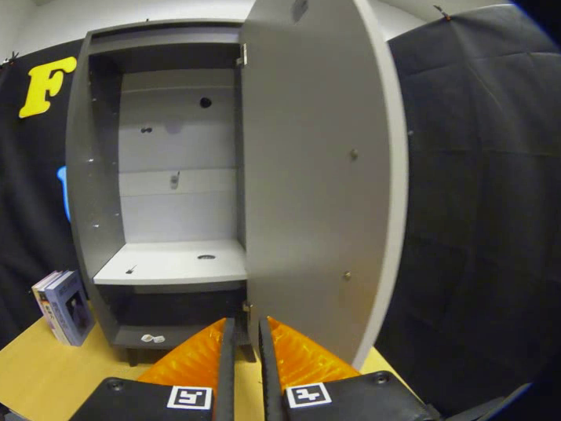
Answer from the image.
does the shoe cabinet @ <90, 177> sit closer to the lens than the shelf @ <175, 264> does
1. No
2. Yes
2
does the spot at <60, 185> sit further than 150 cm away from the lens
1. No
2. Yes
1
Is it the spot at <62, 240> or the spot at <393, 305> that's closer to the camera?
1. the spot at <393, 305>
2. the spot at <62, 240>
2
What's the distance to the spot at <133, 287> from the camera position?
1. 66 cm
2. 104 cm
1
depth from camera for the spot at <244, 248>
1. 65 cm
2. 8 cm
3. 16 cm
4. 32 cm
1
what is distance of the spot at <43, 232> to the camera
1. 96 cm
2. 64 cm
2
